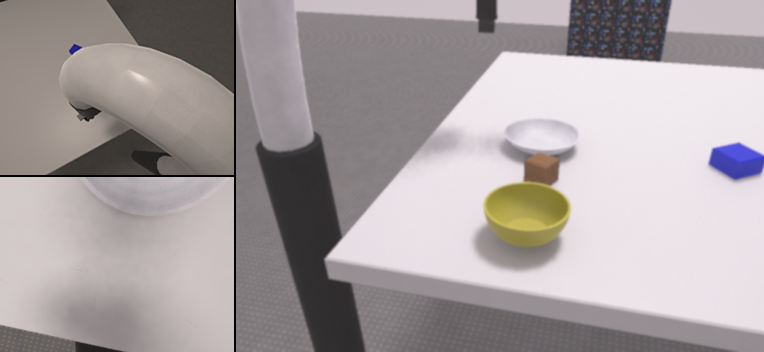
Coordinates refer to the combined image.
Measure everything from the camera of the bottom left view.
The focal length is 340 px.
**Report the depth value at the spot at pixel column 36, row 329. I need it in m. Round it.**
About 0.27 m from the camera.

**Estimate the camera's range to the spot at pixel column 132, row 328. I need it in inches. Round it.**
That's 11 in.

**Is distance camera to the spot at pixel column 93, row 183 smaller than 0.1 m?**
no

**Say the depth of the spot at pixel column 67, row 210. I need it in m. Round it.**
The depth is 0.24 m.

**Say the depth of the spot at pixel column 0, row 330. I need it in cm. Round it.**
Roughly 110 cm.

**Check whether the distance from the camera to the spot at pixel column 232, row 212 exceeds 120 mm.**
yes

